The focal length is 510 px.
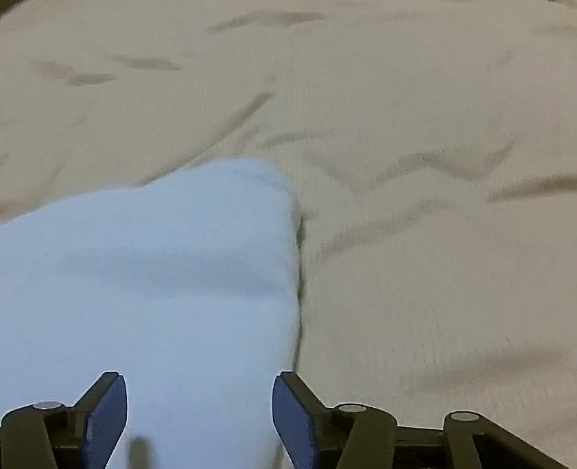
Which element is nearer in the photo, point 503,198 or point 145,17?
point 503,198

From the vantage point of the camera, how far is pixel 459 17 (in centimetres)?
47.1

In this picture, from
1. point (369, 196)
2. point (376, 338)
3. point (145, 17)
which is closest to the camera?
point (376, 338)

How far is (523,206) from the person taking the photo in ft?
0.91

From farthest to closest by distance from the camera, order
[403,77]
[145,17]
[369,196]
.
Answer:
[145,17] > [403,77] > [369,196]

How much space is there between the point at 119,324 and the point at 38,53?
2.089 ft

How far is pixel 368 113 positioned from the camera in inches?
15.16

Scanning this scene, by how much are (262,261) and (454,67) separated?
0.26 m

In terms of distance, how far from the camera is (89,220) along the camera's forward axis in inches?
12.35

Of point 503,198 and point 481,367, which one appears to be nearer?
point 481,367

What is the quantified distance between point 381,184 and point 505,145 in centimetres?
9.5

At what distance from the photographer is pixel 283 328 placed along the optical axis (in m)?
0.23

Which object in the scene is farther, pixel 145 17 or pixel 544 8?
pixel 145 17

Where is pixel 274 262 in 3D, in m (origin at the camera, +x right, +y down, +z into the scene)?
(-0.007, 0.014, 0.264)

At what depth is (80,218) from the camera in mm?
316

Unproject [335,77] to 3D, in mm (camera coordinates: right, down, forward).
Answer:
(45, -139, 439)

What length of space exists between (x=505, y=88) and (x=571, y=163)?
0.10 meters

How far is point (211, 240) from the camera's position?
11.13 inches

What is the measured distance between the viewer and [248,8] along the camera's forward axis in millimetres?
612

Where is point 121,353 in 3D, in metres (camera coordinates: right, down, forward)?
(-0.079, 0.057, 0.230)

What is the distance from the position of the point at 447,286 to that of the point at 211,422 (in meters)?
0.13

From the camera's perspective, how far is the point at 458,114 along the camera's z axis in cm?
35.8

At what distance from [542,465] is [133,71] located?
57.7 cm
